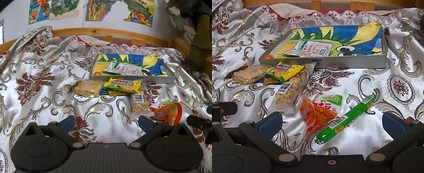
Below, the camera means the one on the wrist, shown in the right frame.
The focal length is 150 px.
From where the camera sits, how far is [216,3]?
0.537m

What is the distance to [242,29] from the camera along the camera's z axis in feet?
1.939

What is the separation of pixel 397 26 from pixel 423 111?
31.2cm

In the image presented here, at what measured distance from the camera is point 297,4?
0.678 m

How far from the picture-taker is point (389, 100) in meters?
0.273

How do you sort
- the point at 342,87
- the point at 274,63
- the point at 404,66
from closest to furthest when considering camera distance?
the point at 342,87, the point at 404,66, the point at 274,63

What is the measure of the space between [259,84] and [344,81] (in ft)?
0.609

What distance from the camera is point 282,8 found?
665 millimetres

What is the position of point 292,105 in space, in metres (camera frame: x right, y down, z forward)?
(-0.045, 0.032, 0.266)

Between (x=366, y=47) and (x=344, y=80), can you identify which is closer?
(x=344, y=80)

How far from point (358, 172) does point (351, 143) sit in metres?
0.174

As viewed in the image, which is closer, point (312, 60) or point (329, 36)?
point (312, 60)

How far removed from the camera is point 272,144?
2.69 inches

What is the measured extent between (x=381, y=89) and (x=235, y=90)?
31.4 cm

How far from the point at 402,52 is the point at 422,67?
0.076m

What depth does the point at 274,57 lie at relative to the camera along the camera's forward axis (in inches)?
19.05

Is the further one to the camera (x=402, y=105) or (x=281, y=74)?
(x=281, y=74)

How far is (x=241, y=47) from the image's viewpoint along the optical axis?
494 millimetres

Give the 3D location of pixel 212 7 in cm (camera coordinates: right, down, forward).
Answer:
(-49.9, -34.7, 52.3)

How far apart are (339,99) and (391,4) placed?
0.570 m

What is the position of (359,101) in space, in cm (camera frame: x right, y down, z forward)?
(7.7, 2.9, 28.3)

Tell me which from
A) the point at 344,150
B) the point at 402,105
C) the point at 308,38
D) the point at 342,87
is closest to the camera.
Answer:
the point at 344,150

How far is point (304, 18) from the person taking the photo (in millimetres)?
628
